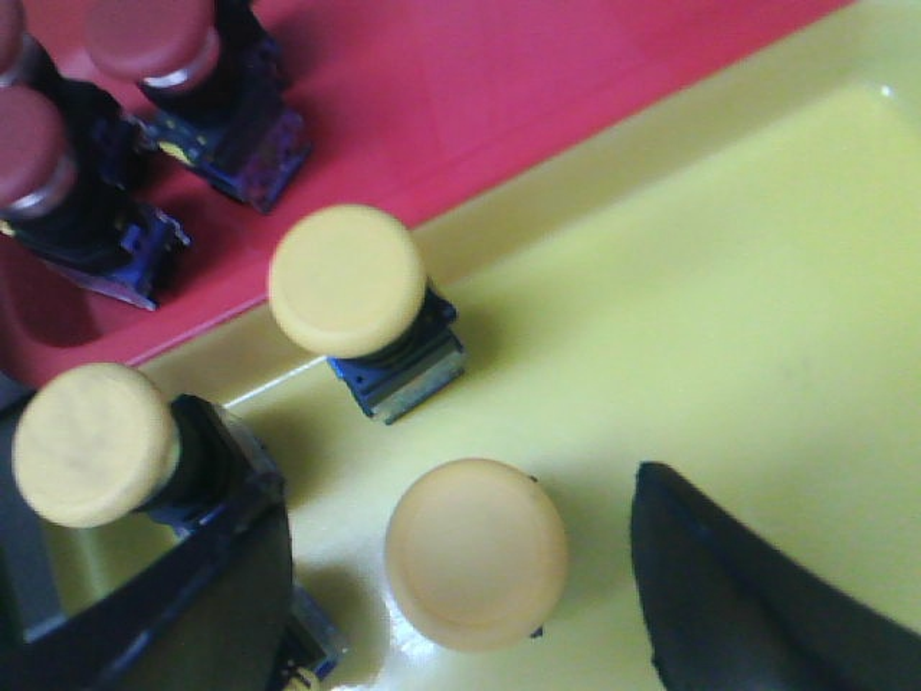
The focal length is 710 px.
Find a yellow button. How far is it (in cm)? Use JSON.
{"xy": [347, 274], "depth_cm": 17.0}
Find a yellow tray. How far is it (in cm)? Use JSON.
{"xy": [688, 294], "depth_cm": 23.8}
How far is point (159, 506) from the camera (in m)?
0.183
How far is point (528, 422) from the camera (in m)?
0.231
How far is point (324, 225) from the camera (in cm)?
17.4
